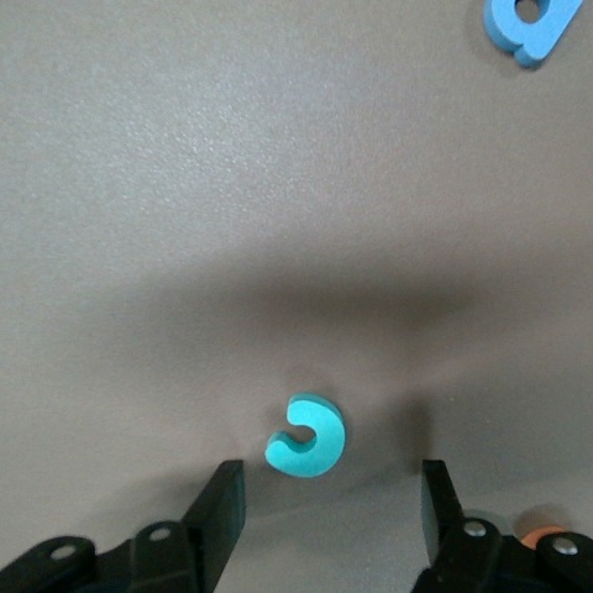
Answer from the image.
[request] What left-right shift would put the TCP in line with the blue letter seen at 526,40? A rough figure will do.
[reply] It comes to 6 centimeters right.
[request] In the gripper's frame, where vertically is the blue letter seen at 526,40 compared with the gripper's line of pointing? A rough figure will do.
[reply] Move 14 centimeters up.
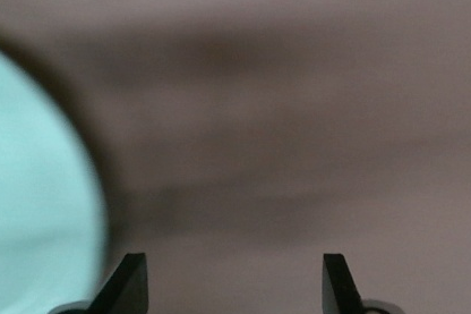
[request] What left-right shift would put the TCP in line with the round pale mint-green plate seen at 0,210? A rough figure will do.
[reply] It comes to 11 centimeters left.
[request] In the gripper's frame, where vertically is the round pale mint-green plate compared with the gripper's line of pointing? A rough figure will do.
[reply] Move 1 centimeter up.
